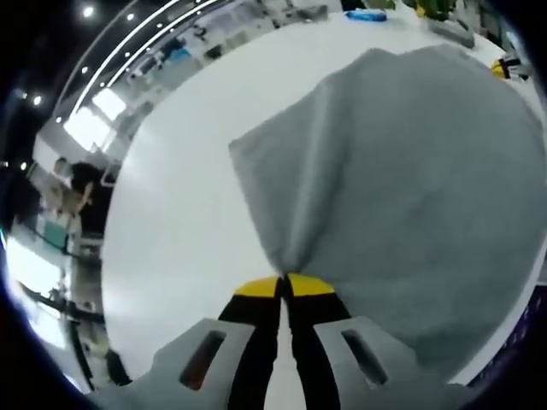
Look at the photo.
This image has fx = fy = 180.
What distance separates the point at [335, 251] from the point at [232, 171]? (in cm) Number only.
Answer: 14
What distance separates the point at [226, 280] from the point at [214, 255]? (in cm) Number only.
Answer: 3
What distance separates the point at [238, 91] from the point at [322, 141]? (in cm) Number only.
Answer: 26
